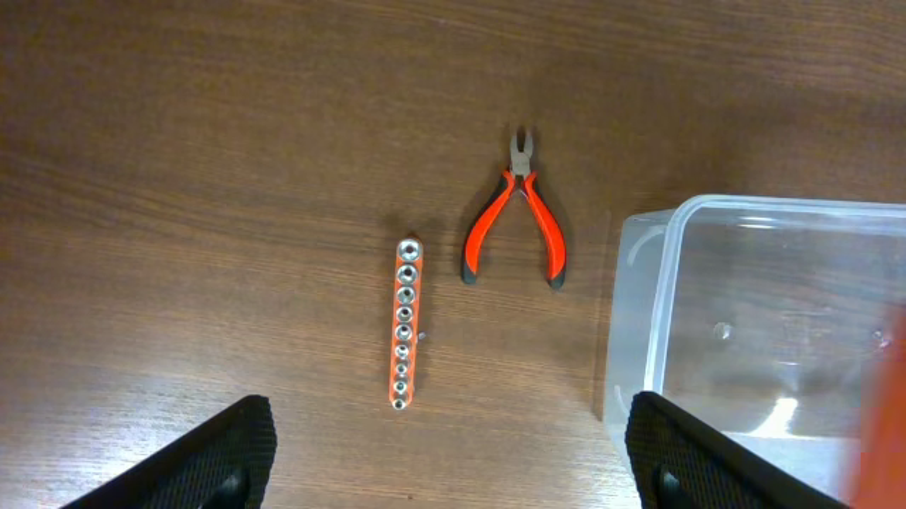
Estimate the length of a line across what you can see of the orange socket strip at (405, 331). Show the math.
Real size ≈ 12.2 cm
Opposite edges: (400, 409), (411, 238)
Apparent size = √((411 - 400)² + (409 - 238)²) = 171 px
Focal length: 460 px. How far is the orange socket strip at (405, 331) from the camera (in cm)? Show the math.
Depth = focal length × real size / apparent size = 460 × 12.2 / 171 = 32.8 cm
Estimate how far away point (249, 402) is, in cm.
8.8
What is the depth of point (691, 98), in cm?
32.4
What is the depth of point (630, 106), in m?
0.324
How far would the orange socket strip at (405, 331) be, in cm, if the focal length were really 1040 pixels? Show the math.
Depth = focal length × real size / apparent size = 1040 × 12.2 / 171 = 74.2 cm
